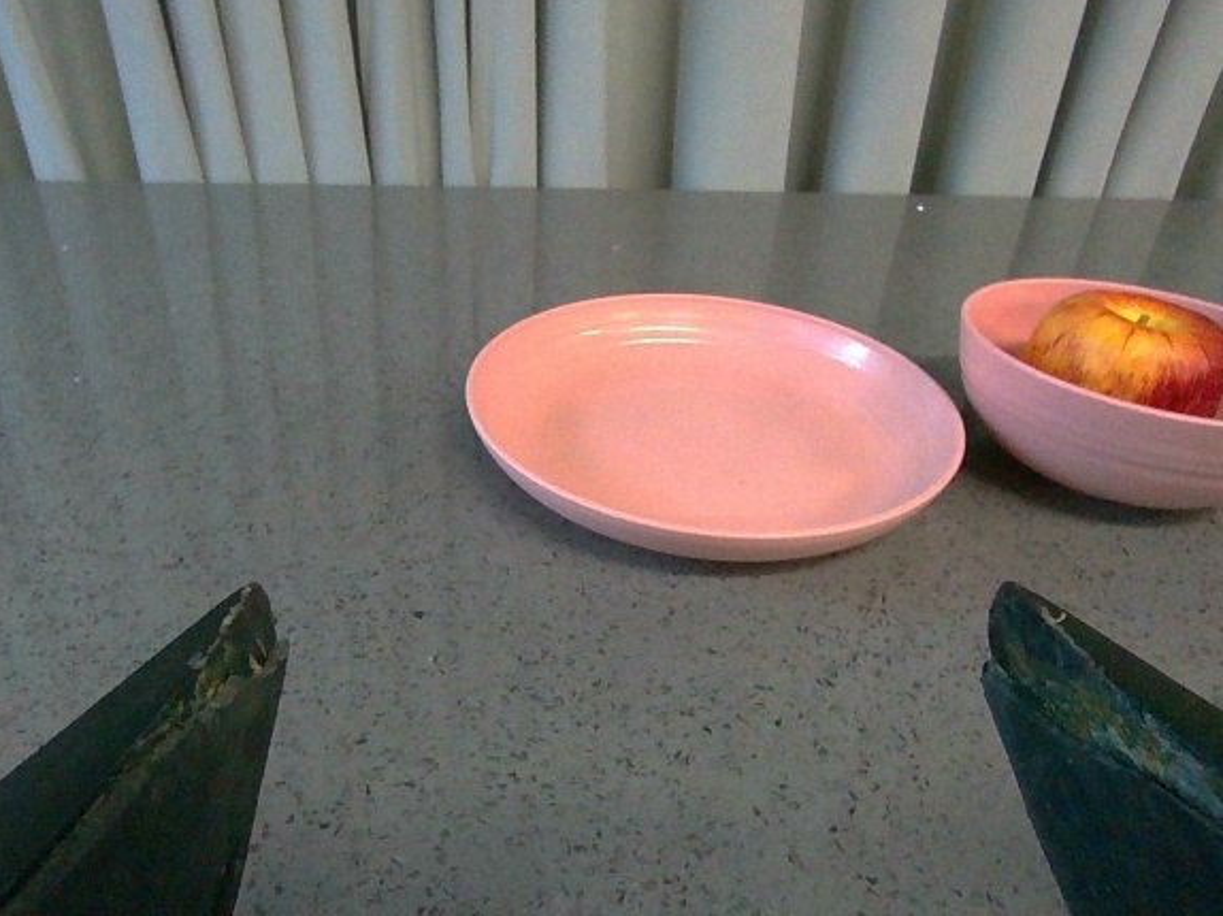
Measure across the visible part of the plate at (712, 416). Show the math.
True size ≈ 18.0 cm
Edge pixels: (465, 400), (963, 456)
Size in pixels = √((963 − 465)² + (456 − 400)²) = 501 px
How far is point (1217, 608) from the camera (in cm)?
27.3
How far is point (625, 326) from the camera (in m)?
0.417
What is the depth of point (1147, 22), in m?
0.628
